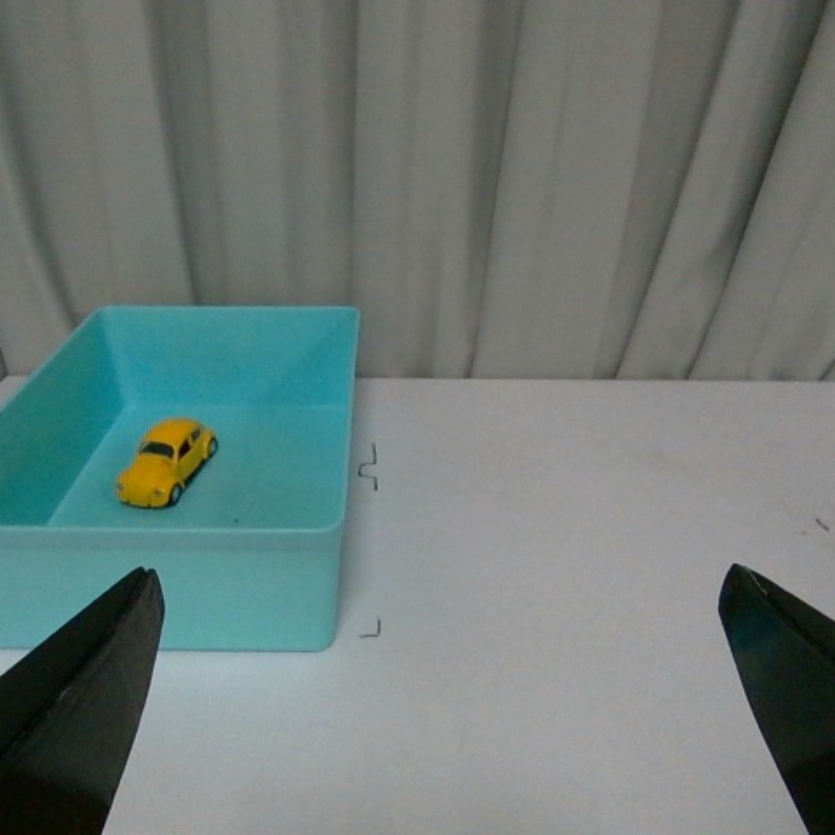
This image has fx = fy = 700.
From the fingertips, how far forward (along the gripper axis) is the teal bin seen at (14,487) (centimetres)? Just the number. -> 31.1
What forward advance puts the fingertips level with the yellow toy car (centimetres)? Just the number. -> 36.0
Left or right of the gripper: the yellow toy car? -> left
The teal bin, relative to the gripper: left side or right side? -> left
